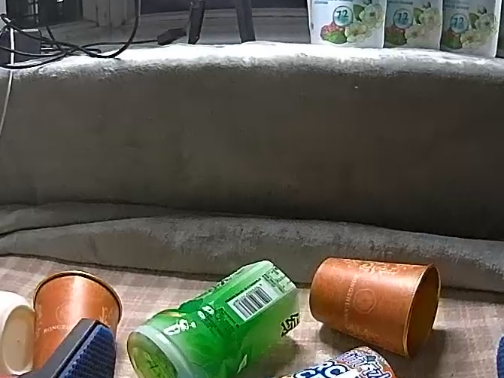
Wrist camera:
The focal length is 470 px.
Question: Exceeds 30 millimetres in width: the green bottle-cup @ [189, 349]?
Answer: yes

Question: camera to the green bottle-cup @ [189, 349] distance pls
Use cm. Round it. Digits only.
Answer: 26

